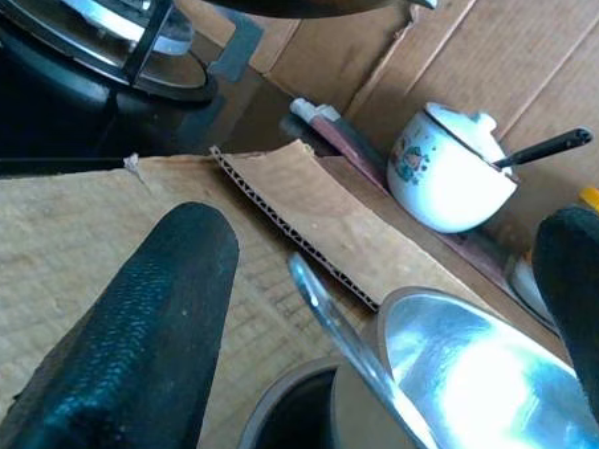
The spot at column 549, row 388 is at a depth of 7 in.
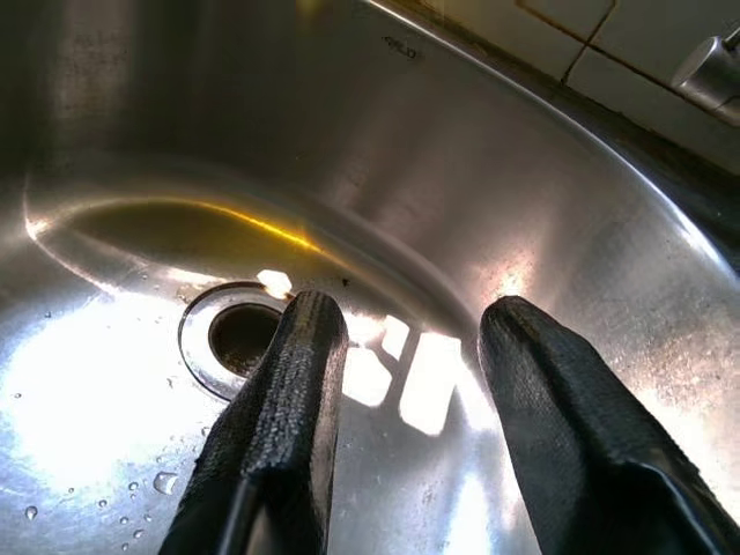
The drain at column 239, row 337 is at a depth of 13 in.
